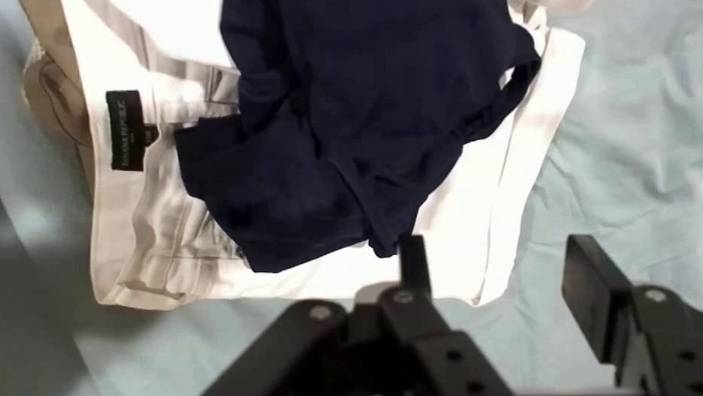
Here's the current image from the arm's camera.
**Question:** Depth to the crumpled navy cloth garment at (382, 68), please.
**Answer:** 0.296 m

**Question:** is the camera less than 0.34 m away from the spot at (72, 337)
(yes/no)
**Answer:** No

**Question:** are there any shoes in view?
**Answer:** no

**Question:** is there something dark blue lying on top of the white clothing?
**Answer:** yes

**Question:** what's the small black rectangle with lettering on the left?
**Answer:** a clothing brand label

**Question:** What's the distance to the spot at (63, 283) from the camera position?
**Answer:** 0.465 m

